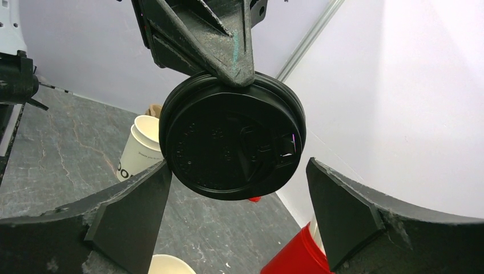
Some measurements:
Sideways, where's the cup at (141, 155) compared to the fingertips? Approximately 18.1 centimetres left.
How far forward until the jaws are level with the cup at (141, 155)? Approx. 17.9 centimetres.
